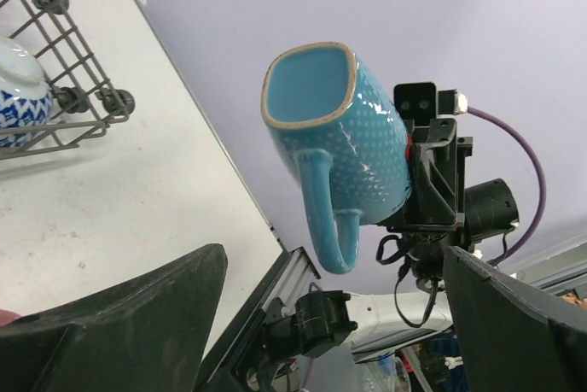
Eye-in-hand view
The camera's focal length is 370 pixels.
Q: Any idea how far the blue mug at pixel (341, 146) is from the blue-white bowl at pixel (13, 94)?
A: It comes to 330 millimetres.
Q: Determine whether the blue mug or the blue-white bowl is closer to the camera.
A: The blue mug, by the look of it.
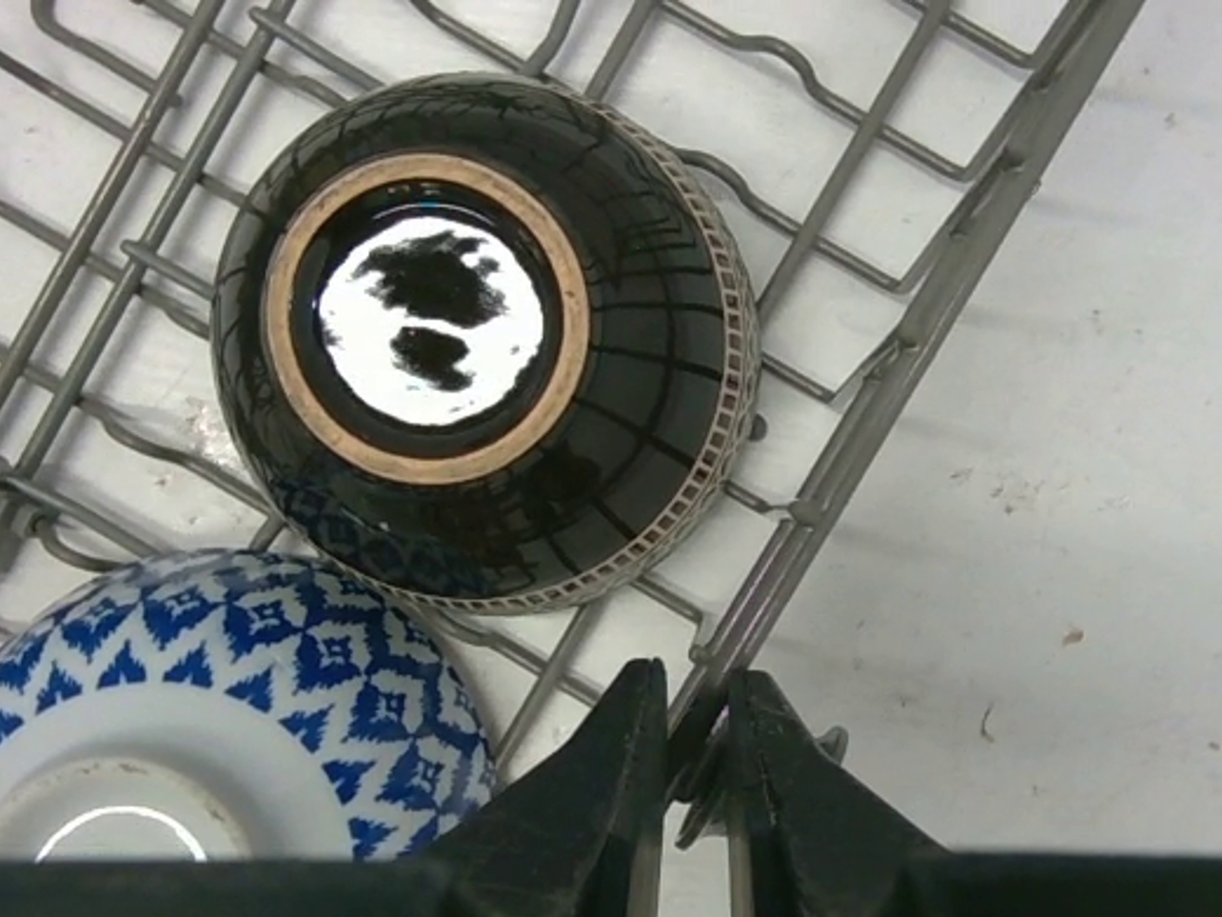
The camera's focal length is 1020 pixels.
Q: Any idea how far the dark bowl at pixel (478, 328) is from the blue-white bowl at pixel (196, 708)?
A: It comes to 85 millimetres.
